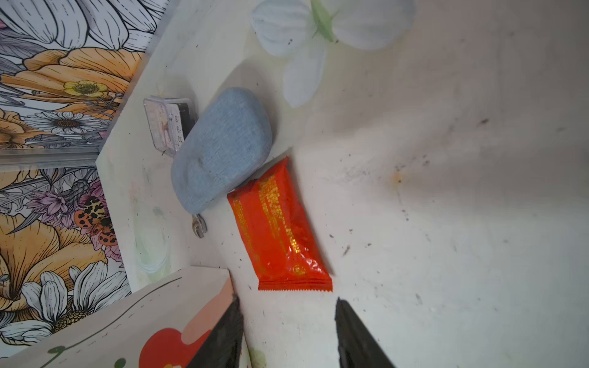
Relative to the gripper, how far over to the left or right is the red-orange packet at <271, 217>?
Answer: Left: 12 millimetres
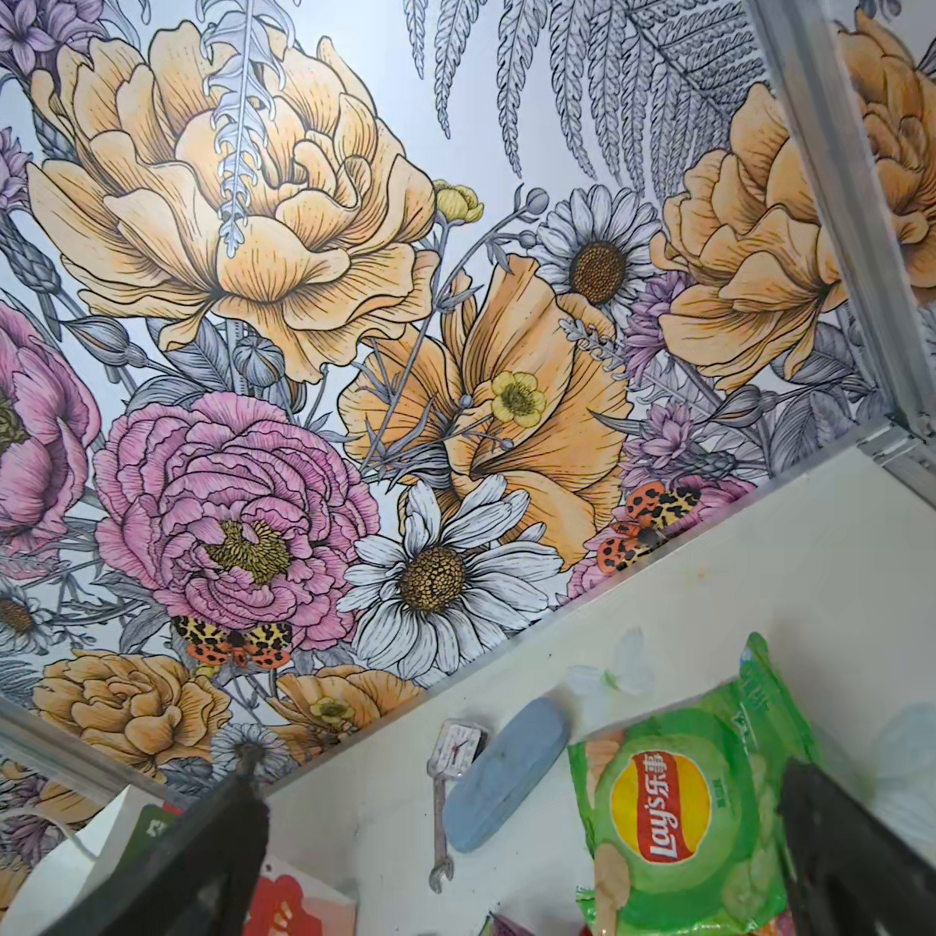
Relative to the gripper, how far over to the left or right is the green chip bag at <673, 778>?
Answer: Right: 122 millimetres
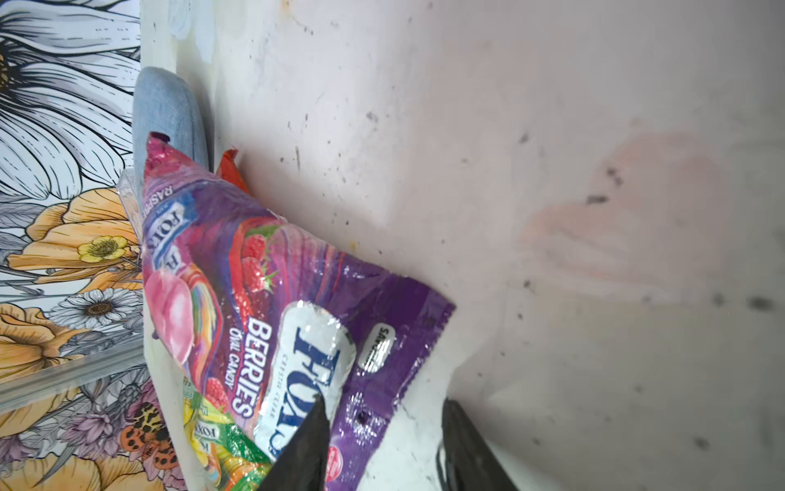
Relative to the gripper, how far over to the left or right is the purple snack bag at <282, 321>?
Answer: Left: 39 millimetres
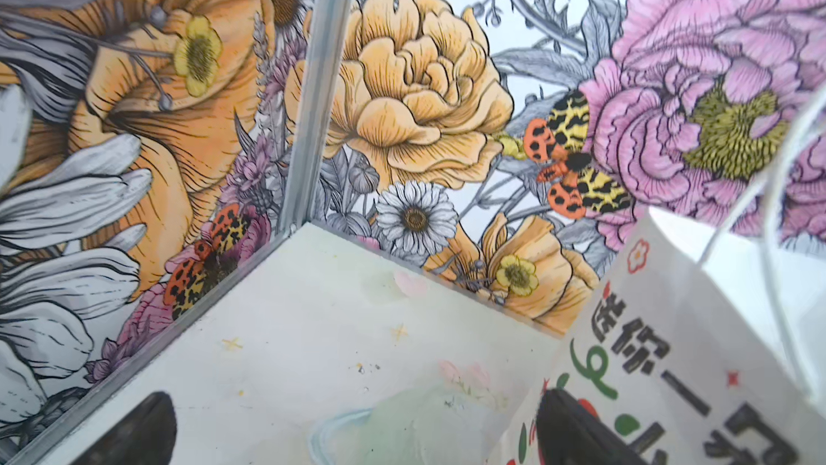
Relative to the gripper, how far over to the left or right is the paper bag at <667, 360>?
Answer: Right: 139 millimetres
